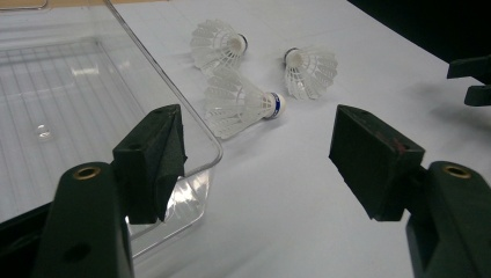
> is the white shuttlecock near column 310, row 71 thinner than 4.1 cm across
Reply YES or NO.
NO
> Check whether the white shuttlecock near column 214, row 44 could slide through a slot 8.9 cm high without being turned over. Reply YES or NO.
YES
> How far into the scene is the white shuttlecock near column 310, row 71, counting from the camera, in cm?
30.9
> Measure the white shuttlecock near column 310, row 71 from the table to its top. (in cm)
4.6
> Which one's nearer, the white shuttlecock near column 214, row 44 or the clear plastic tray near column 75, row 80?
clear plastic tray
